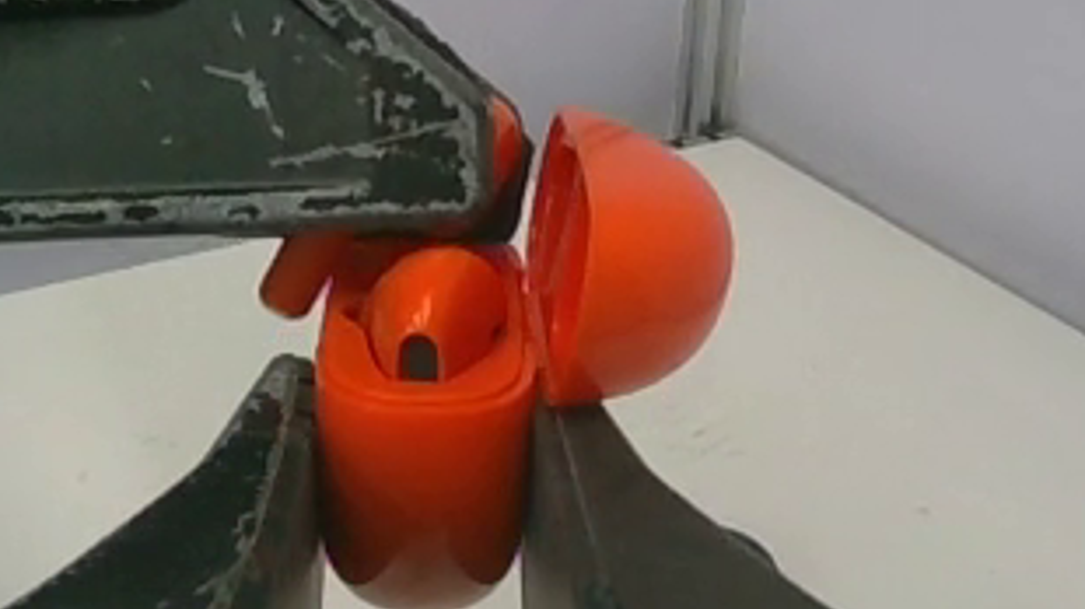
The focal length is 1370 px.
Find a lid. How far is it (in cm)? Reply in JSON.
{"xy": [628, 225], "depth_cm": 11.9}
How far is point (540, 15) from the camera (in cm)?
89.2
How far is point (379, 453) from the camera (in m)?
0.12
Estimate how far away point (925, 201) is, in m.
0.81
